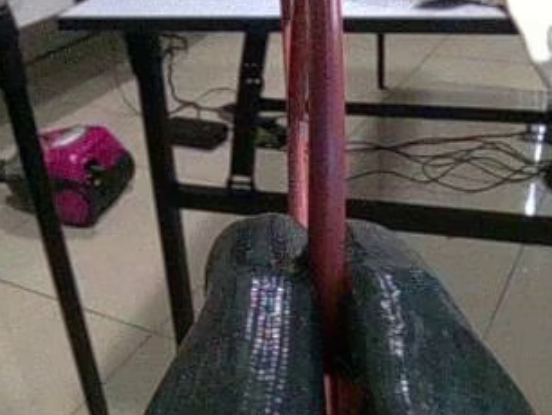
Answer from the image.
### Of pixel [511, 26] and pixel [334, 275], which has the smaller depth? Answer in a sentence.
The nearer one is pixel [334, 275].

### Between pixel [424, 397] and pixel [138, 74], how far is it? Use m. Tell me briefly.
About 0.76 m apart.

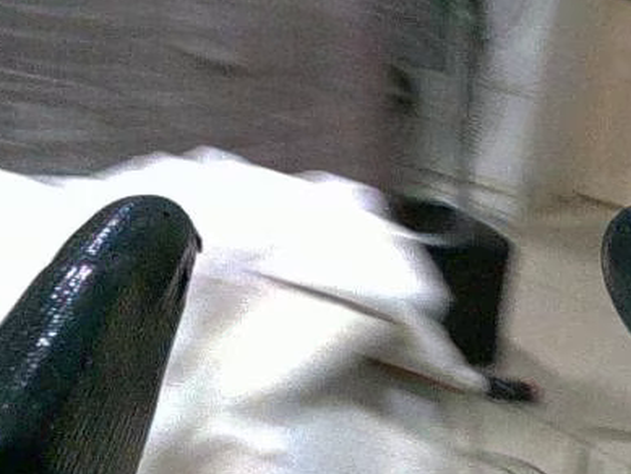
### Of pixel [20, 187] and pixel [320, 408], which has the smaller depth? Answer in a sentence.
The nearer one is pixel [320, 408].

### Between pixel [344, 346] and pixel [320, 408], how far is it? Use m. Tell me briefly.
About 0.02 m apart.

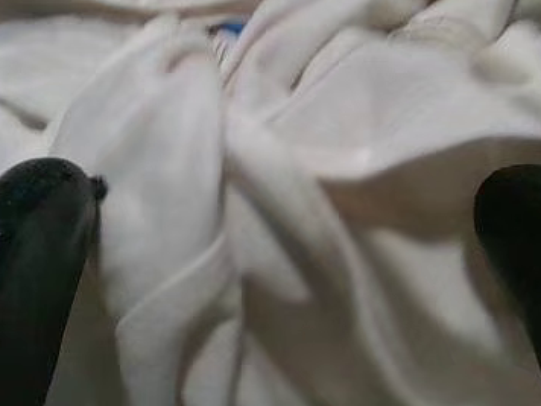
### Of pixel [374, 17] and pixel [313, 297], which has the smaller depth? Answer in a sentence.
The nearer one is pixel [313, 297].

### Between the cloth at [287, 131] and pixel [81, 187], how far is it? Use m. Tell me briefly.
About 0.04 m apart.

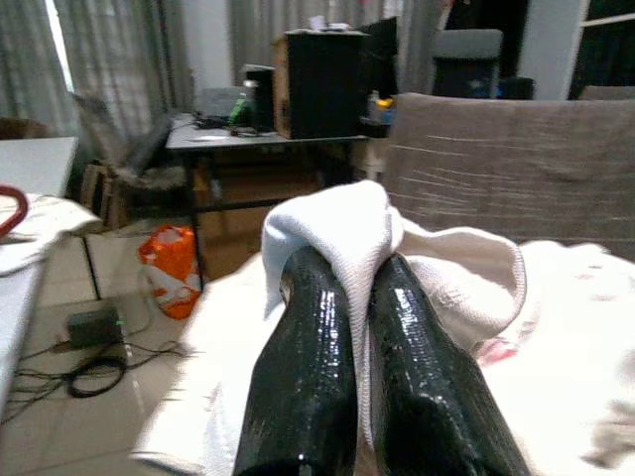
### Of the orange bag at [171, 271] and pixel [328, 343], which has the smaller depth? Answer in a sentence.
The nearer one is pixel [328, 343].

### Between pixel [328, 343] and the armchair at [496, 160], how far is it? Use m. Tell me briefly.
About 0.51 m apart.

